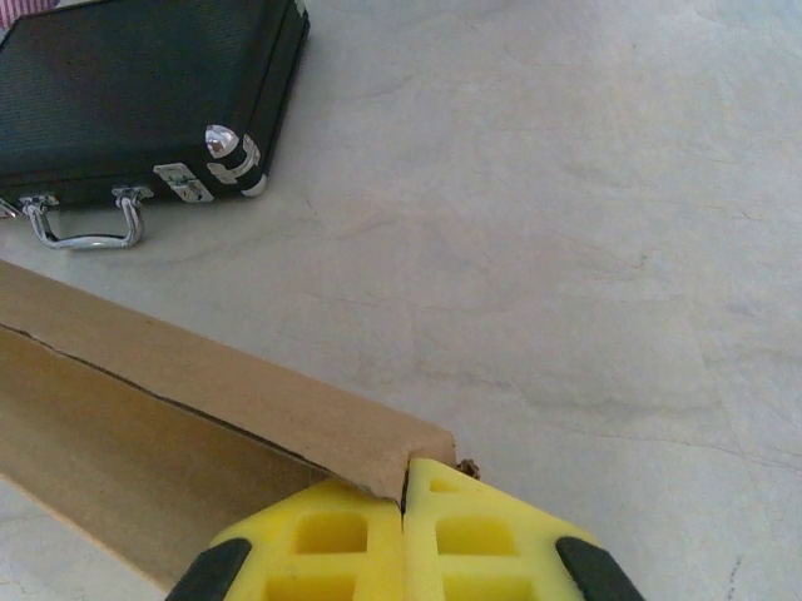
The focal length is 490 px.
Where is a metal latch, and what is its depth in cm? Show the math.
Position in the image: (177, 174)
Edges: (166, 165), (204, 202)
Size in the image = √((204 - 166)² + (202 - 165)²) = 53 px
True size ≈ 3.8 cm
Depth = focal length × true size / size in the image = 490 × 3.8 / 53 = 35.1 cm
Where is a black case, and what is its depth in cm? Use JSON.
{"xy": [134, 100], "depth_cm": 36.1}
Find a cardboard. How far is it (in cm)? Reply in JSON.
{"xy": [152, 432], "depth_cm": 10.4}
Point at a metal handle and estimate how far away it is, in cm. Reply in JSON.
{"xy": [34, 205], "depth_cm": 39.4}
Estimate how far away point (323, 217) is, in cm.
35.3
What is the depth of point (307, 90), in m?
0.42
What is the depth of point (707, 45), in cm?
33.5
